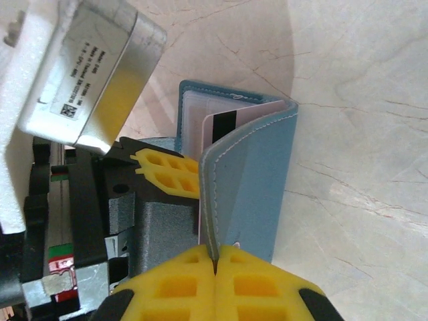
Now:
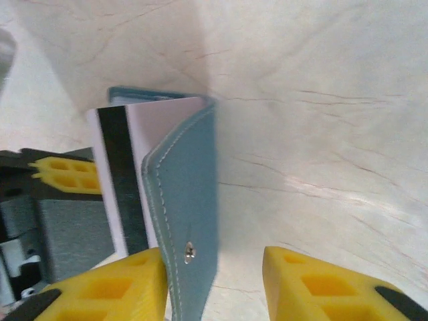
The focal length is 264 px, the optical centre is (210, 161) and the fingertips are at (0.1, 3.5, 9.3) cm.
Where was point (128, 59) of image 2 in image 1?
[199, 55]
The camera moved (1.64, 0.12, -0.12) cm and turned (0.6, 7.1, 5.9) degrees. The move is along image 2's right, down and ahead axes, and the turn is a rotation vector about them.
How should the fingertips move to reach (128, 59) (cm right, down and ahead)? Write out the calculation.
In image 1: (199, 55)
Lens distortion: small
With the camera's turn undone = (199, 55) rotated by (-0.6, -7.1, -5.9) degrees = (155, 60)
Disparity in x = 155 - 128 = 27 px
Pixels from centre = 155 - 210 = -55 px
Depth = (focal length × move right - pixels from centre × move ahead) / disparity = (264 × 1.64 - (-55) × (-0.12)) / 27 = (432.96 - 6.6) / 27 = 426.36 / 27 = 15.8 cm
Right of the camera = (x - centre x) × depth / focal length = (128 - 210) × 15.8 / 264 = -4.9 cm
Down from the camera = (y - centre y) × depth / focal length = (59 - 161) × 15.8 / 264 = -6.1 cm
Offset = (right, down, depth) - fingertips = (-4.9, -6.1, 15.8) - (0.1, 3.5, 9.3) = (-5.0, -9.6, 6.5) cm
Between the fingers? no
